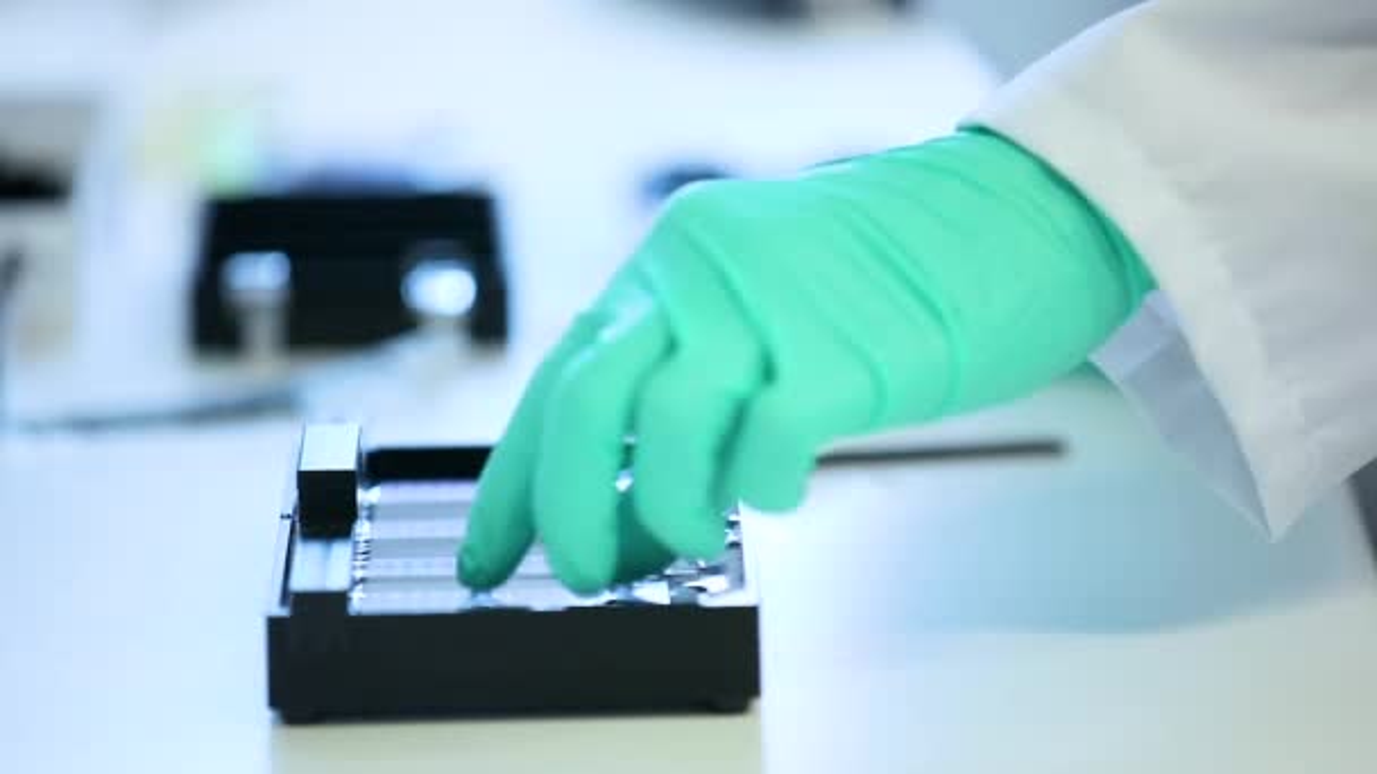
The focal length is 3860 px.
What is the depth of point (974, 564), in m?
1.06
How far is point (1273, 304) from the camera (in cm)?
98.4
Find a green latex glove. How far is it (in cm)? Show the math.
Location: (793, 349)
Opposite edges: (474, 512), (1079, 200)
Size in pixels = √((1079 - 474)² + (512 - 200)²) = 681 px
Physical size ≈ 16.7 cm
Depth = focal length × physical size / size in pixels = 3860 × 16.7 / 681 = 94.7 cm
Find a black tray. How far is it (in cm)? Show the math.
Location: (458, 639)
Opposite edges: (277, 562), (757, 671)
Size in pixels = √((757 - 277)² + (671 - 562)²) = 492 px
Physical size ≈ 12.3 cm
Depth = focal length × physical size / size in pixels = 3860 × 12.3 / 492 = 96.5 cm
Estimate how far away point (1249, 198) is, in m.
0.98
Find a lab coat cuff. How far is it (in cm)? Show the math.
Location: (1183, 327)
Opposite edges: (1033, 73), (1292, 521)
Size in pixels = √((1292 - 1033)² + (521 - 73)²) = 517 px
Physical size ≈ 13.1 cm
Depth = focal length × physical size / size in pixels = 3860 × 13.1 / 517 = 97.8 cm
